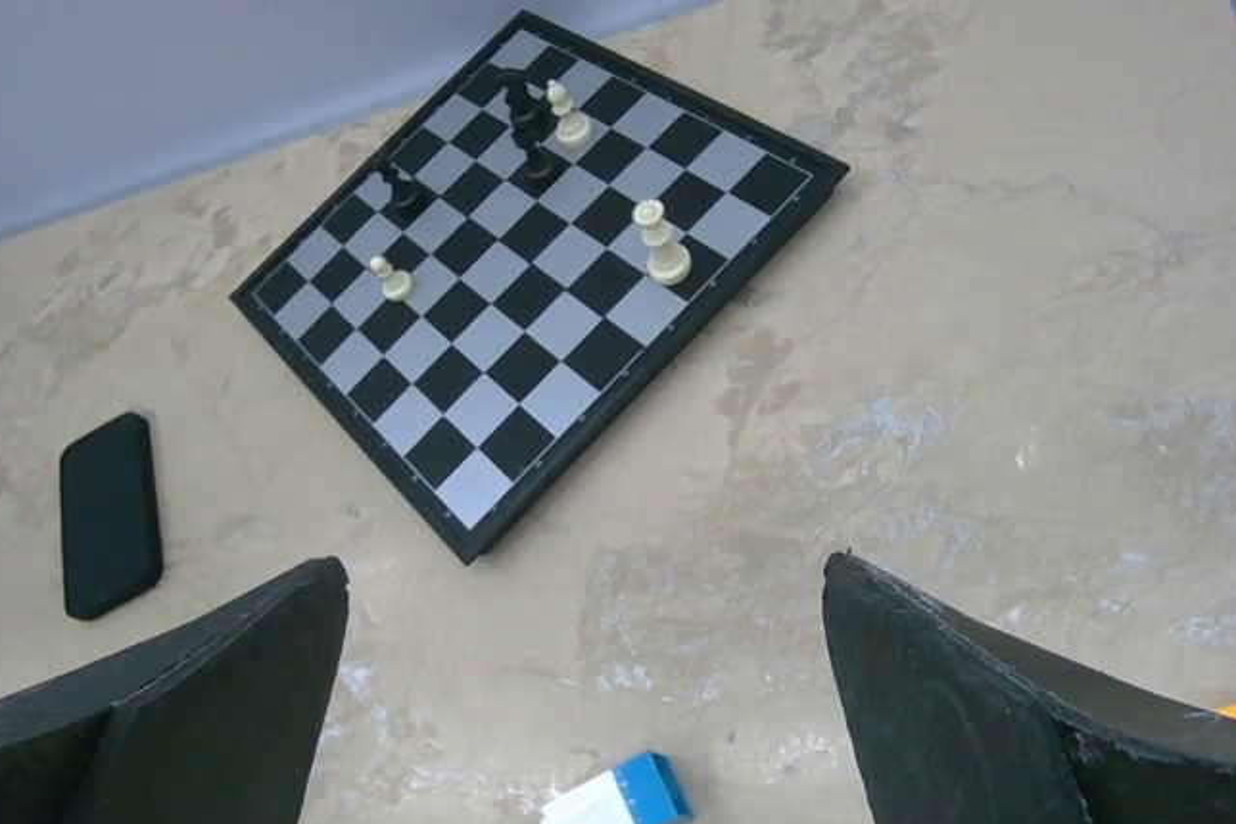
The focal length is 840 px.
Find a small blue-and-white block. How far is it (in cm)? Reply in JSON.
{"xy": [628, 805], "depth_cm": 36.9}
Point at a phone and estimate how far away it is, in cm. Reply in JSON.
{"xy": [110, 484], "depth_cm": 59.7}
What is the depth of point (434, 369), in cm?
52.2
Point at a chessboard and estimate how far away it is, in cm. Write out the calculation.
Position in the image: (476, 375)
Endpoints: (349, 432), (690, 91)
Size in the image = sqrt((690 - 349)^2 + (432 - 91)^2) = 482 px
Real size ≈ 31.2 cm
Depth = focal length * real size / size in the image = 840 * 31.2 / 482 = 54.4 cm
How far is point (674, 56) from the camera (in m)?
0.589
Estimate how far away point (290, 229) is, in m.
0.657
